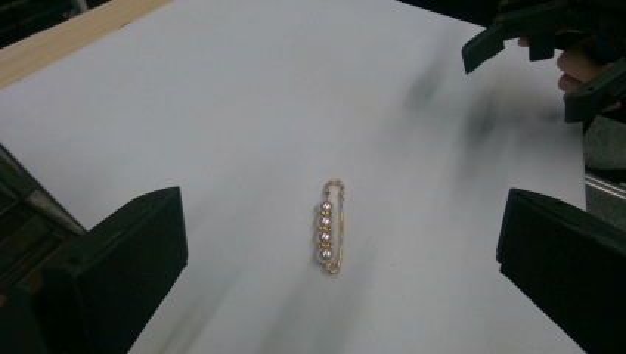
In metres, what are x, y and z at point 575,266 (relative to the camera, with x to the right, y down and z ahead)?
(0.053, 0.018, 0.064)

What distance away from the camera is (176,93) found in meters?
0.307

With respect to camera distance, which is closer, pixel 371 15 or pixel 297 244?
pixel 297 244

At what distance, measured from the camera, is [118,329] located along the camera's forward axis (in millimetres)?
61

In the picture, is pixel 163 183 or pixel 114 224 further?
pixel 163 183

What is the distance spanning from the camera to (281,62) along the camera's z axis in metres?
0.352

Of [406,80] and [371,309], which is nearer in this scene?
[371,309]

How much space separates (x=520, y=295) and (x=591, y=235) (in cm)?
19.1

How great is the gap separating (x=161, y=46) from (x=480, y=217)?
0.362 m

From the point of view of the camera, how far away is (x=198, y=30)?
14.81 inches

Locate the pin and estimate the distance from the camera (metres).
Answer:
(331, 226), 0.235 metres

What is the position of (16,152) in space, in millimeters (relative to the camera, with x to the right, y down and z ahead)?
(-233, -19, 251)

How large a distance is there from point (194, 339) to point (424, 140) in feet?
0.799

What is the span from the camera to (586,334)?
0.206 ft

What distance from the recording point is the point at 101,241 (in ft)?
0.201

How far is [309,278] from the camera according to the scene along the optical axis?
21.1 cm

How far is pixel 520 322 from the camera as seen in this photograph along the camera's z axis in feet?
0.673

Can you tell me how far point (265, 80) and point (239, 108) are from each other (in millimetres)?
49
